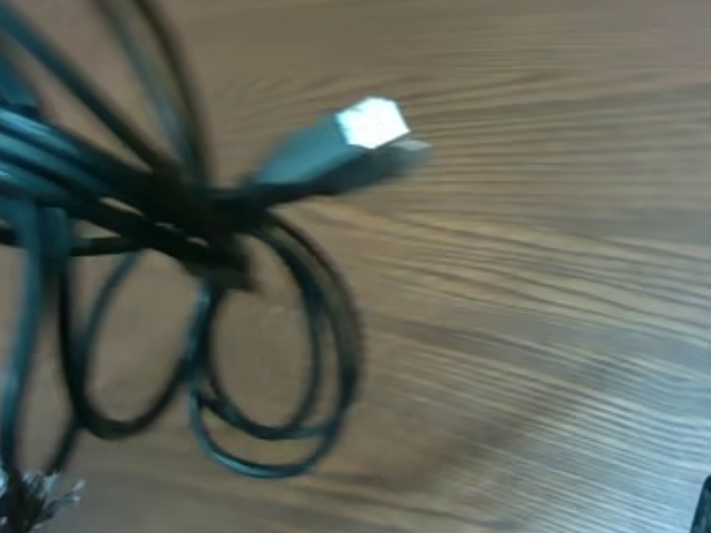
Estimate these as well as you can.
For a 5 centimetres opening, is the metal-tipped plug at (x=355, y=151) narrow enough?
Answer:
yes
What's the overall length of the metal-tipped plug at (x=355, y=151), in centimeters?
Answer:
4.3 centimetres
